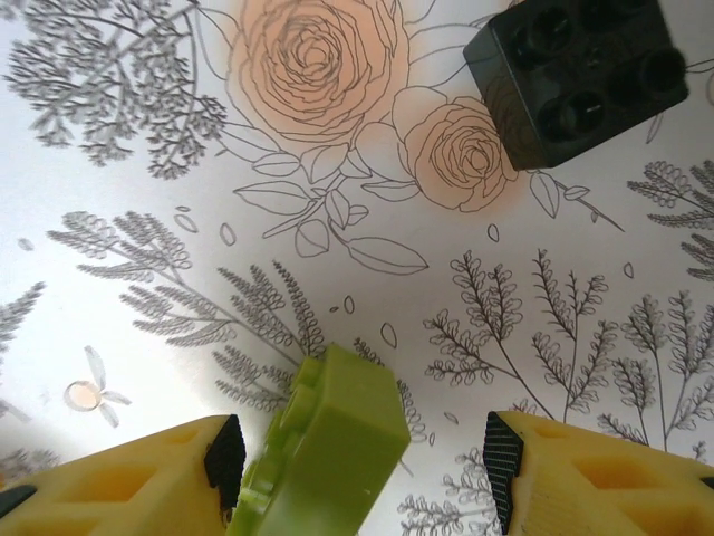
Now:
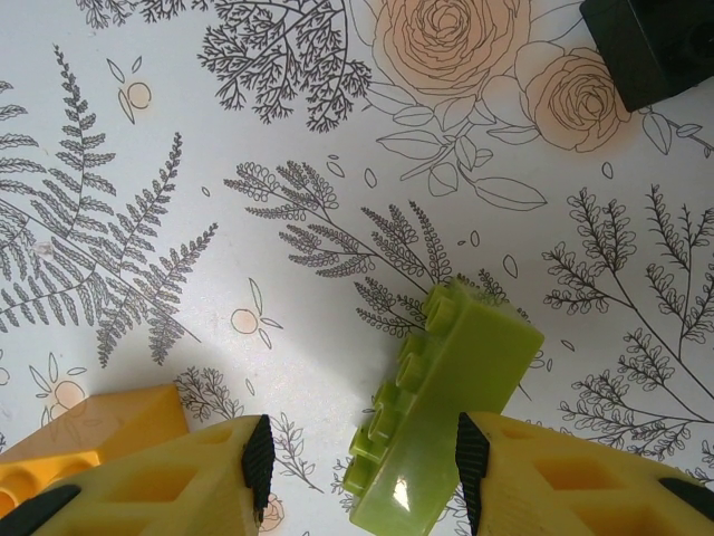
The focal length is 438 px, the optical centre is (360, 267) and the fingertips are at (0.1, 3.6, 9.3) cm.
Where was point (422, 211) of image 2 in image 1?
[288, 273]
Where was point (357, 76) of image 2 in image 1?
[209, 115]
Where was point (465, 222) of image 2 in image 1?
[338, 287]
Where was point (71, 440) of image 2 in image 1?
out of view
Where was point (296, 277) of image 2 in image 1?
[143, 346]
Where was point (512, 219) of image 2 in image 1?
[390, 284]
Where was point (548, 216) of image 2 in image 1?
[429, 280]
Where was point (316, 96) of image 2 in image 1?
[159, 136]
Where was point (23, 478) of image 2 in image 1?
out of view
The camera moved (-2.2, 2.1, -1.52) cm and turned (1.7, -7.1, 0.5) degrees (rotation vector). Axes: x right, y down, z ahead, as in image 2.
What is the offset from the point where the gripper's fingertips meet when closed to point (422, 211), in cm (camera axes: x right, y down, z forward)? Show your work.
In image 1: (288, 273)
Lens distortion: small
Corrected for the turn = (288, 273) rotated by (-1.7, 7.1, -0.5) degrees = (343, 286)
Disparity in x = 343 − 422 = -79 px
Pixels from centre = 343 − 360 = -17 px
Depth = (focal length × move right − pixels from centre × move ahead) / disparity = (438 × (-2.2) − (-17) × (-1.52)) / (-79) = (-963.6 − 25.84) / (-79) = -989.44 / (-79) = 12.5 cm
Right of the camera = (x − centre x) × depth / focal length = (422 − 360) × 12.5 / 438 = 1.8 cm
Down from the camera = (y − centre y) × depth / focal length = (211 − 267) × 12.5 / 438 = -1.6 cm
Offset = (right, down, depth) − fingertips = (1.8, -1.6, 12.5) − (0.1, 3.6, 9.3) = (1.7, -5.2, 3.2) cm
Between the fingers? no
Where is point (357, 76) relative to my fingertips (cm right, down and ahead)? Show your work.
In image 1: (209, 115)
Lens distortion: small
Corrected for the turn = (209, 115) rotated by (-1.7, 7.1, -0.5) degrees = (267, 135)
Disparity in x = 267 − 357 = -90 px
Pixels from centre = 267 − 360 = -93 px
Depth = (focal length × move right − pixels from centre × move ahead) / disparity = (438 × (-2.2) − (-93) × (-1.52)) / (-90) = (-963.6 − 141.36) / (-90) = -1104.96 / (-90) = 12.3 cm
Right of the camera = (x − centre x) × depth / focal length = (357 − 360) × 12.3 / 438 = -0.1 cm
Down from the camera = (y − centre y) × depth / focal length = (76 − 267) × 12.3 / 438 = -5.4 cm
Offset = (right, down, depth) − fingertips = (-0.1, -5.4, 12.3) − (0.1, 3.6, 9.3) = (-0.2, -9.0, 3.0) cm
Between the fingers? no
